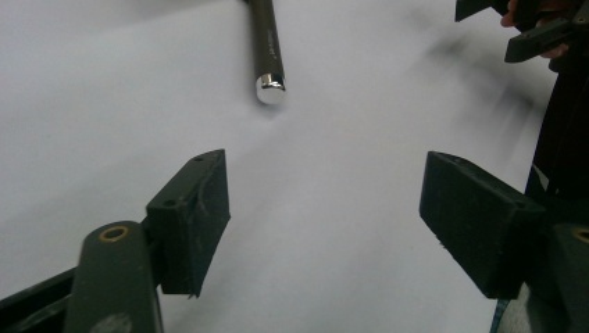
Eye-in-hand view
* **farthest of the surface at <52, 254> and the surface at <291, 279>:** the surface at <291, 279>
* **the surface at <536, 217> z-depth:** 6.8 cm
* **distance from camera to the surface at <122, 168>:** 14.8 cm
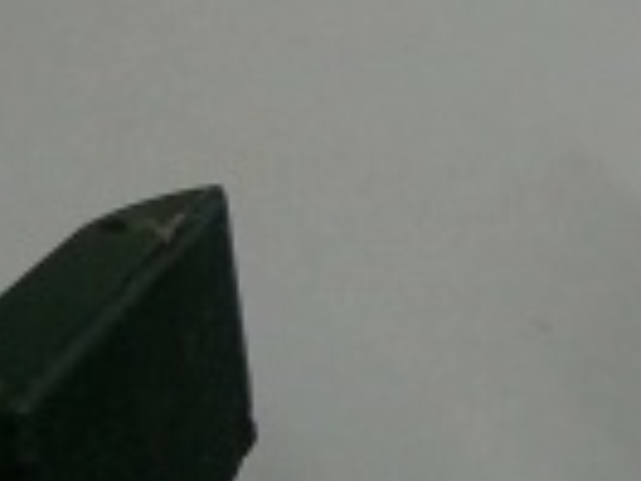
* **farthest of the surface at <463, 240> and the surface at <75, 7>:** the surface at <75, 7>
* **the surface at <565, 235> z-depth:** 15.6 cm
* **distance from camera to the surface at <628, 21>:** 17.0 cm
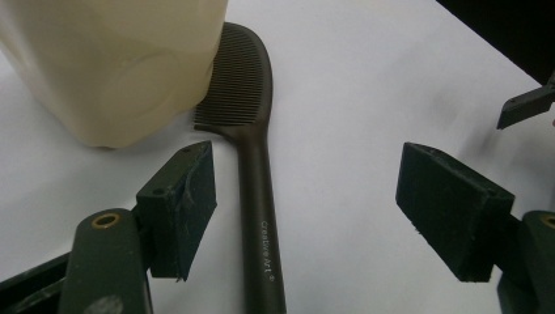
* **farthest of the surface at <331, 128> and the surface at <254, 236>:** the surface at <331, 128>
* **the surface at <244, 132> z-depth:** 17.5 cm
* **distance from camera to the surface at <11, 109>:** 14.7 cm
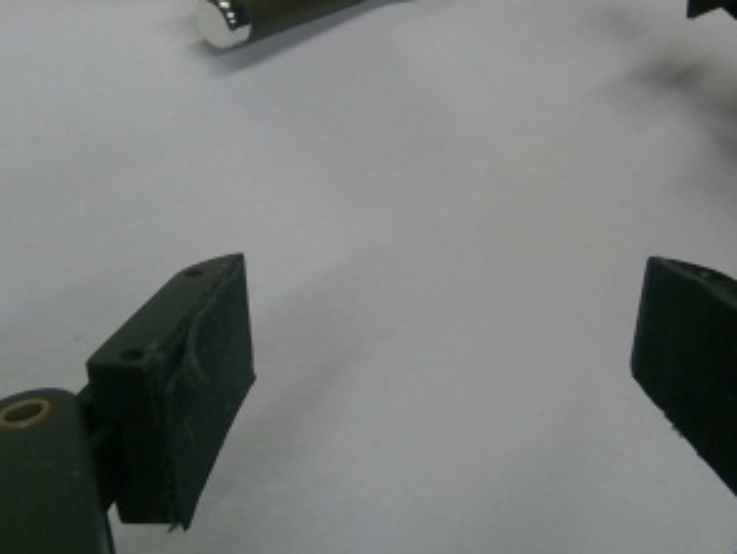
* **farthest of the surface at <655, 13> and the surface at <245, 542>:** the surface at <655, 13>
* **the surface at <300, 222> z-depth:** 18.7 cm
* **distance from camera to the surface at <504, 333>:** 19.5 cm
